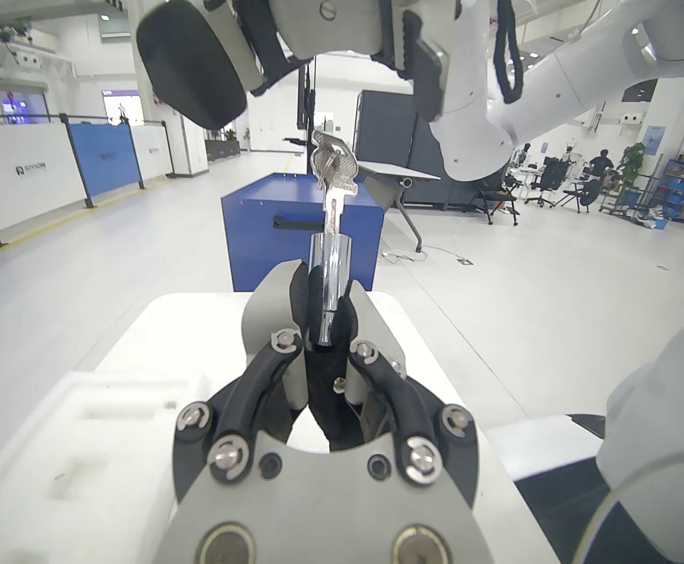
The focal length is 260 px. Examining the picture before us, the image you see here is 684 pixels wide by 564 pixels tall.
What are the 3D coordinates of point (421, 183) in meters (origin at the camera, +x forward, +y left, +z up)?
(4.191, -1.555, 1.705)

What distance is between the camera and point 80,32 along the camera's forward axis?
3944mm

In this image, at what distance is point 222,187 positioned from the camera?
4979mm

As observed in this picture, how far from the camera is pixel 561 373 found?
130.8 cm

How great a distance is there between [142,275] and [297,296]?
229.4 cm

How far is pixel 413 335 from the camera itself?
54.3 cm

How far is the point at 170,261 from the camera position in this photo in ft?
7.101

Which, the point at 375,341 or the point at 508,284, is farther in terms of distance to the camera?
the point at 508,284

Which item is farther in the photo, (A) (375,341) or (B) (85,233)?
(B) (85,233)

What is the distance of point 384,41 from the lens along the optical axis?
0.363ft

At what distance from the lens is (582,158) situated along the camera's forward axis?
4753mm

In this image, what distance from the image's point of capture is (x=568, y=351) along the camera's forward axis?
1468 mm

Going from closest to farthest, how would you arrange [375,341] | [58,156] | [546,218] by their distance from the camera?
[375,341] < [58,156] < [546,218]

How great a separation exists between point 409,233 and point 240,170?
459.8 cm

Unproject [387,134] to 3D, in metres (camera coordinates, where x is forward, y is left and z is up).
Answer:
(3.724, -0.883, 2.244)

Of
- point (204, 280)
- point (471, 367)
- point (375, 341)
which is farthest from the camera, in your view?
point (204, 280)

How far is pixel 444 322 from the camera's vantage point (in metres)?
1.655

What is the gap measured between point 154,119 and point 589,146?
8.654m

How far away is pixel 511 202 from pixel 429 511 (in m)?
5.551

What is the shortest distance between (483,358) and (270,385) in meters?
1.617

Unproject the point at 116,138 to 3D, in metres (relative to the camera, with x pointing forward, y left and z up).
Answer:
(3.888, 3.403, 2.397)

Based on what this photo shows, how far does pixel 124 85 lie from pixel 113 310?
5.529 meters
